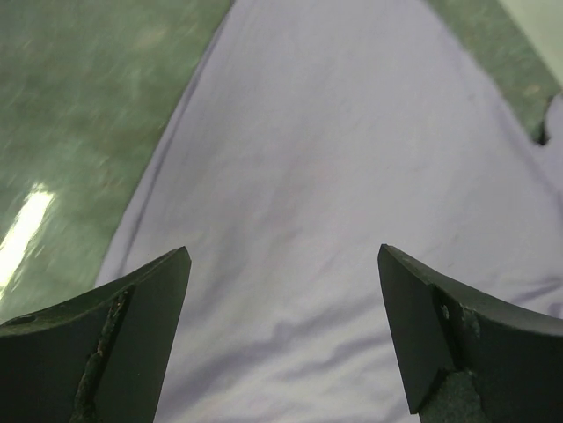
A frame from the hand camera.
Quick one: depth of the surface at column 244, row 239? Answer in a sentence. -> The picture puts the surface at column 244, row 239 at a depth of 0.276 meters.
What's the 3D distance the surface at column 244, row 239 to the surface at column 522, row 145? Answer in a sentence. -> Measured point to point, the surface at column 244, row 239 and the surface at column 522, row 145 are 0.407 meters apart.
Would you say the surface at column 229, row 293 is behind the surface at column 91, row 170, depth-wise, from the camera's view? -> Yes
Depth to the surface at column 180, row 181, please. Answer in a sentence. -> The depth of the surface at column 180, row 181 is 0.251 meters.
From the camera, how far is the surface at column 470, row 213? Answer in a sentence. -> From the viewpoint of this photo, the surface at column 470, row 213 is 0.409 meters away.
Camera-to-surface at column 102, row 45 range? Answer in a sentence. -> The camera is separated from the surface at column 102, row 45 by 0.223 meters.
